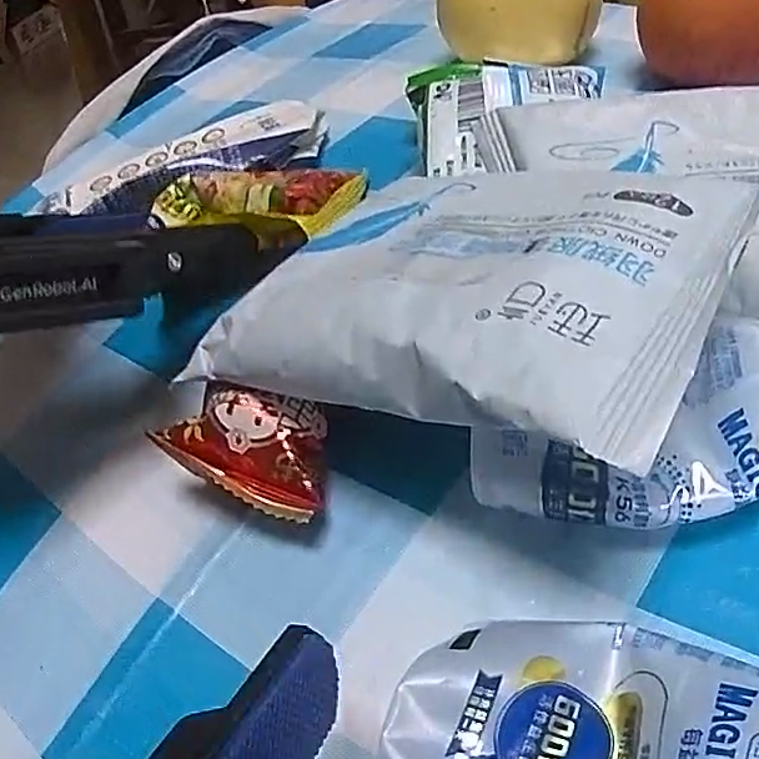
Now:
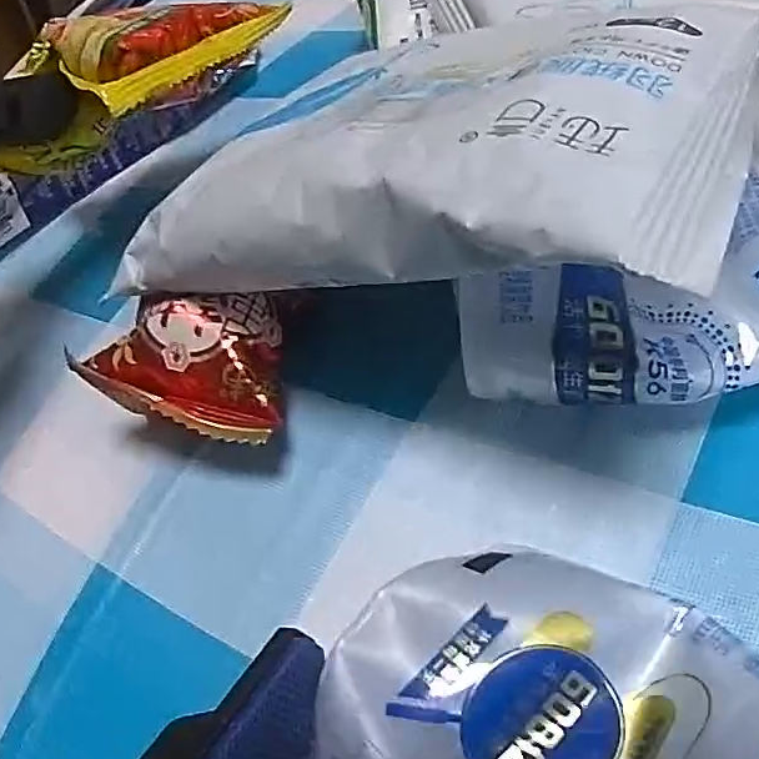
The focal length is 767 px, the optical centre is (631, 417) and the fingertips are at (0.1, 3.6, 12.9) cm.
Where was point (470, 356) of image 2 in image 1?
[476, 472]
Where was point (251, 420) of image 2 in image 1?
[297, 500]
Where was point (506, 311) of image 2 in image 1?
[506, 446]
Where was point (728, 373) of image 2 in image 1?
[682, 509]
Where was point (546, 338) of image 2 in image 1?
[537, 468]
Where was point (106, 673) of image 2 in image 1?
[158, 689]
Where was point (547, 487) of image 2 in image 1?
[530, 583]
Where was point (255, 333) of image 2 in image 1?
[305, 428]
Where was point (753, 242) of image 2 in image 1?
[720, 396]
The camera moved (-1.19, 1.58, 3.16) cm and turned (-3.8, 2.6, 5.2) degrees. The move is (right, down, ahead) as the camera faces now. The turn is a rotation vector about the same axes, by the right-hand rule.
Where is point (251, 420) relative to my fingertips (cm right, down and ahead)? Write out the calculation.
In image 1: (297, 500)
Lens distortion: too large to triangulate
Estimated depth ≈ 13.6 cm
Right of the camera ≈ -7.4 cm
Down from the camera ≈ 0.1 cm
Offset = (right, down, depth) - fingertips = (-7.4, 0.1, 13.6) - (0.1, 3.6, 12.9) = (-7.5, -3.5, 0.7) cm
Between the fingers? no
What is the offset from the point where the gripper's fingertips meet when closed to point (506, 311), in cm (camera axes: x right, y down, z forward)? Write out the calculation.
In image 1: (506, 446)
Lens distortion: small
Without the rotation = (506, 446) rotated by (3.8, -2.6, -5.2) degrees = (471, 408)
Disparity in y = 408 - 311 = 97 px
Pixels from centre = 408 - 417 = -9 px
Depth = (focal length * move down - pixels from centre * move ahead) / disparity = (767 * 1.58 - (-9) * 3.16) / 97 = (1211.86 - (-28.44)) / 97 = 1240.3 / 97 = 12.8 cm
Right of the camera = (x - centre x) * depth / focal length = (506 - 631) * 12.8 / 767 = -2.1 cm
Down from the camera = (y - centre y) * depth / focal length = (311 - 417) * 12.8 / 767 = -1.8 cm
Offset = (right, down, depth) - fingertips = (-2.1, -1.8, 12.8) - (0.1, 3.6, 12.9) = (-2.2, -5.4, -0.1) cm
Between the fingers? no
